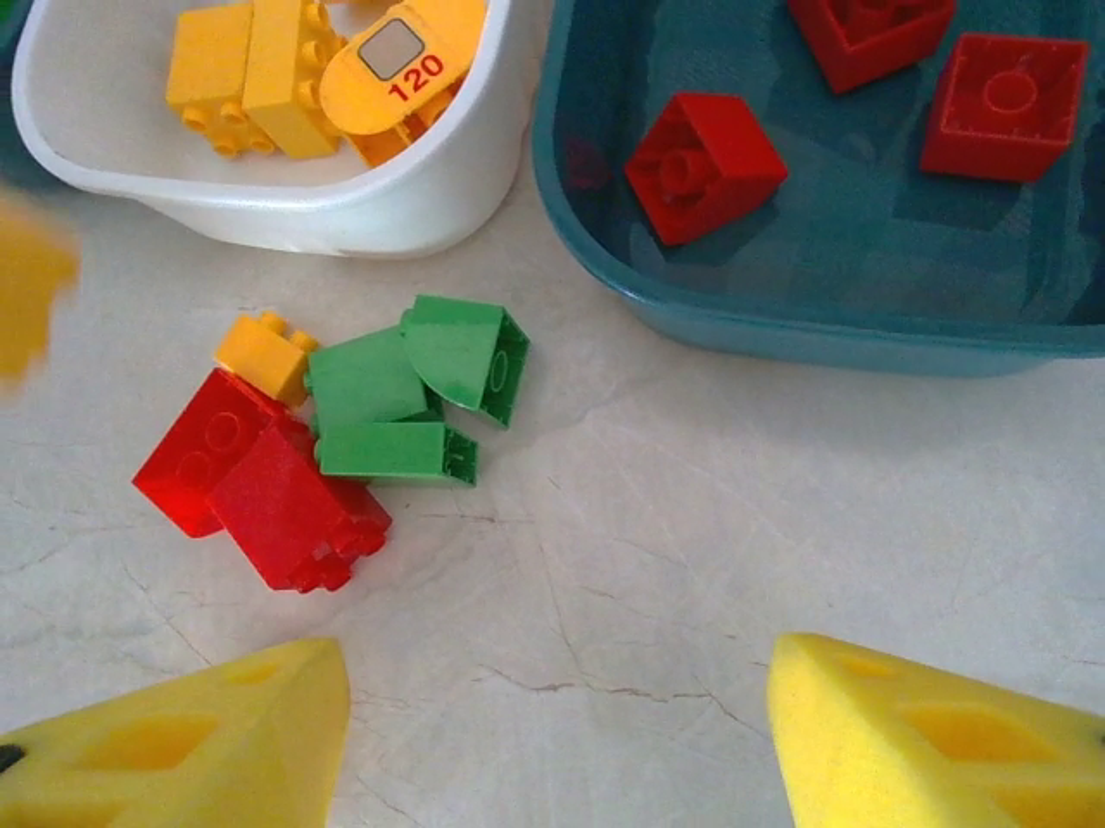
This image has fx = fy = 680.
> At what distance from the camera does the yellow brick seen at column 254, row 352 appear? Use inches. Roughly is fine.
9 in.
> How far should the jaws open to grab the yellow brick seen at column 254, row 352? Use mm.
19 mm.
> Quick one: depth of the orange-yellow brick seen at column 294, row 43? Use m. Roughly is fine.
0.23 m.
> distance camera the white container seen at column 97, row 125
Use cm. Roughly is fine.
23 cm.
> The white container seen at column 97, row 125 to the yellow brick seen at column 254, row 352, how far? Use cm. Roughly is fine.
10 cm.
